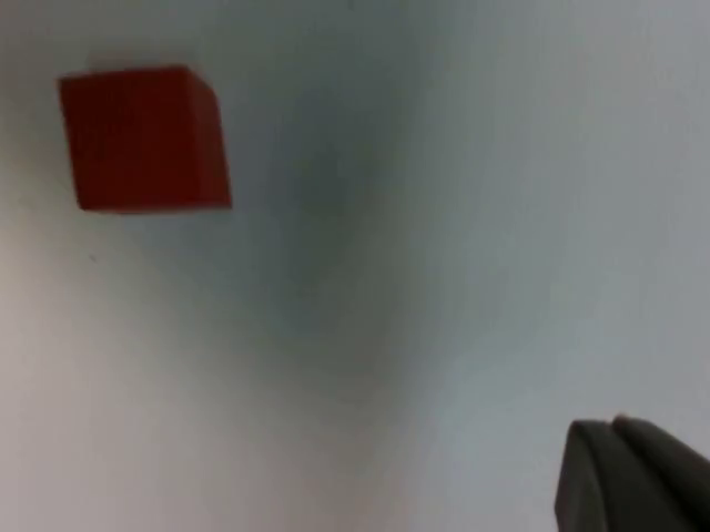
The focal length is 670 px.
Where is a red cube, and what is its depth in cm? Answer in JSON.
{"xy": [144, 128], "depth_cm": 25.3}
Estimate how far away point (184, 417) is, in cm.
31.2
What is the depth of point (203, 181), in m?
0.260
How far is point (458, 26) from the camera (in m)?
0.293
